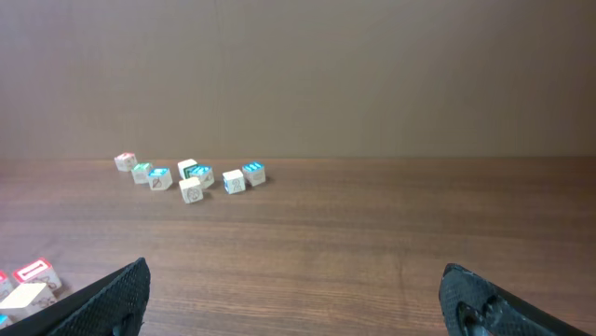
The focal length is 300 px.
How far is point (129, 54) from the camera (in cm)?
59.0
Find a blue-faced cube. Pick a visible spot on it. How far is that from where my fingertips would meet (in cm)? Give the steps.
Where the fingertips would meet: at (294, 278), depth ~ 9.5 cm
Blue-faced cube: at (253, 169), depth ~ 53.6 cm
Ahead = object depth - fingertip depth = 53.6 - 9.5 = 44.1 cm
Right of the fingertips ~ -7.3 cm
Down from the fingertips ~ -3.1 cm
Total distance = sqrt(ahead**2 + right**2 + down**2) = sqrt(44.1**2 + (-7.3)**2 + (-3.1)**2) = 44.8 cm
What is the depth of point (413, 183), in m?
0.514
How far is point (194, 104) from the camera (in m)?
0.621
